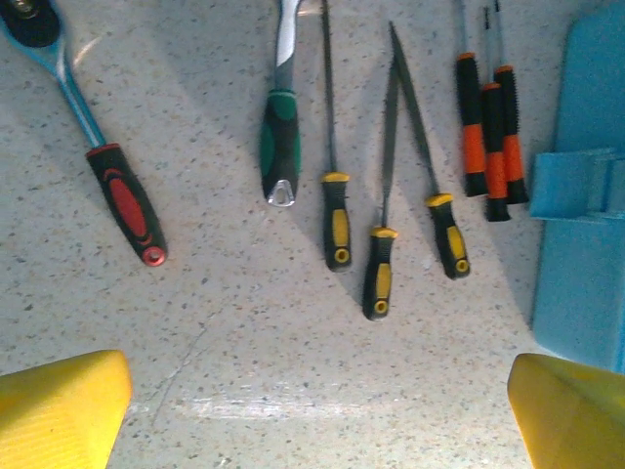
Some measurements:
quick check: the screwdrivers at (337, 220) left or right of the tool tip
right
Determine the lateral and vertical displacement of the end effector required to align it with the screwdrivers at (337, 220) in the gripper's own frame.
right: 11 millimeters, down: 24 millimeters
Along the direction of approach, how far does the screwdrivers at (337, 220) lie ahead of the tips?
approx. 141 millimeters
